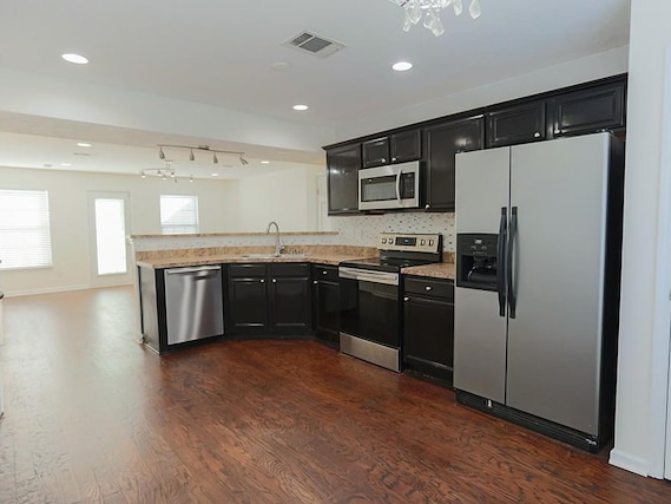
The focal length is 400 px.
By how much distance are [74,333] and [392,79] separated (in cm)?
472

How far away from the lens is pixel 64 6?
228 centimetres

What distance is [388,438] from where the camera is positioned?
2.46m

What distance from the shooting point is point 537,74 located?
321 cm

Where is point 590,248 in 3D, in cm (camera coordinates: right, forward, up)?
(141, 218, 2)

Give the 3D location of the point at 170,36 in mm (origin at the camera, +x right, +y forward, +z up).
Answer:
(-1053, 2614, 1381)

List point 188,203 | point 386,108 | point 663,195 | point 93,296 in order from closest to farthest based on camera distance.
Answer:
point 663,195 → point 386,108 → point 93,296 → point 188,203

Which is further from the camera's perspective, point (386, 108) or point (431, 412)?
point (386, 108)

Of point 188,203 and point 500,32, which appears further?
point 188,203

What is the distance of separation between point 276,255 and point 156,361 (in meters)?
1.76

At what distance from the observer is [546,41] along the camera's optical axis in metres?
2.68

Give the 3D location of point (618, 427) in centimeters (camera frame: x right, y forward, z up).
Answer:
(154, 214, -96)

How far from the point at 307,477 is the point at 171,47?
9.27ft

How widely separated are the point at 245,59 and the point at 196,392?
101 inches

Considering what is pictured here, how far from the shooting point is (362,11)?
91.0 inches

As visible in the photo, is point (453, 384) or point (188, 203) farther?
point (188, 203)

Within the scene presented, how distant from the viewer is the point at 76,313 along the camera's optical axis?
6.18m

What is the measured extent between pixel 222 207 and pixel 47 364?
6.99 metres

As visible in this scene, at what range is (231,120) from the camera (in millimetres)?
4310

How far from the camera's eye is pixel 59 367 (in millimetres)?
3831

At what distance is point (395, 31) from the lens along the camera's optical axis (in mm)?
2547

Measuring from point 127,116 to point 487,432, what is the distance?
3846 mm

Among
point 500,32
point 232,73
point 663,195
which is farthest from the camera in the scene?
point 232,73
